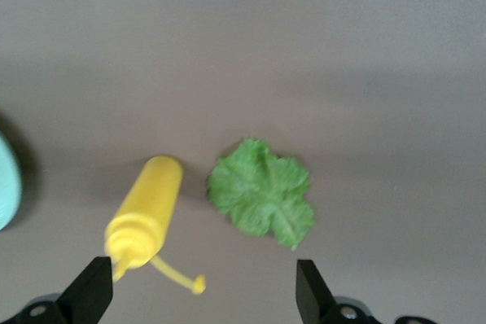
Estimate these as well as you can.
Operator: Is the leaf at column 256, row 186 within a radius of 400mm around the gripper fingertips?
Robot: Yes.
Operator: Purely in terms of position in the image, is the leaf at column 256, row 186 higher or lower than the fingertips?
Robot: Higher.
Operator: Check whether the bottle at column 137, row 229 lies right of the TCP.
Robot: No.
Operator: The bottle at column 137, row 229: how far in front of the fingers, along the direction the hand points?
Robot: 0.09m.
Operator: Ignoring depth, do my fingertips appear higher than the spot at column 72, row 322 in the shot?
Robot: Yes.
